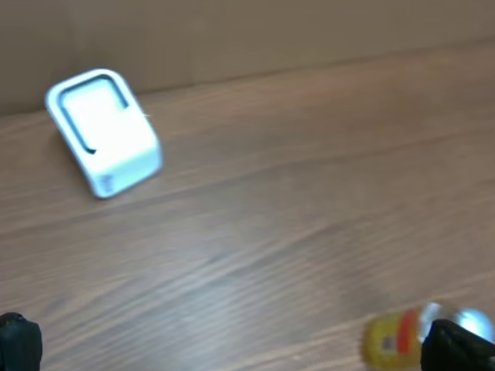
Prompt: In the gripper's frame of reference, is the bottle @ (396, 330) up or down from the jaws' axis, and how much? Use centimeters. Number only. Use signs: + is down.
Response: 22.8

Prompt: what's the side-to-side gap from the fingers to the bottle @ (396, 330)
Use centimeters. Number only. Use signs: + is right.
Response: 16.8

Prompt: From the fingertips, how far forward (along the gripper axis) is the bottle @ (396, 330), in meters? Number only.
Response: 0.231

